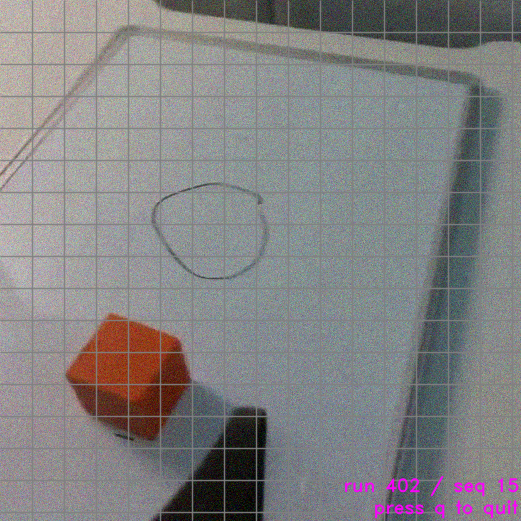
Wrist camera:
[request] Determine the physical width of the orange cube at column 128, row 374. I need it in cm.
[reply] 7.0
